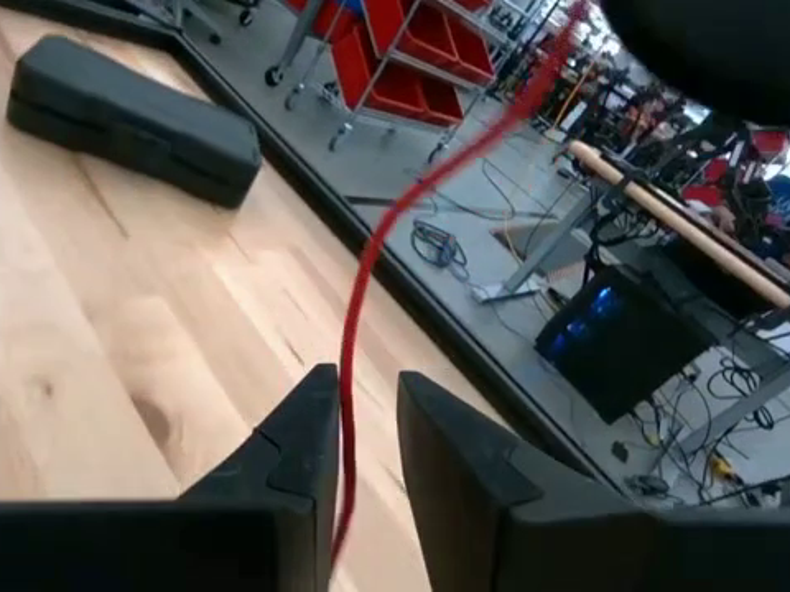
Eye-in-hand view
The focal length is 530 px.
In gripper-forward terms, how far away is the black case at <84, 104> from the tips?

24.5 cm

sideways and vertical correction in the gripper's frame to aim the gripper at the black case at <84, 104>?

left: 15.4 cm, then up: 5.3 cm

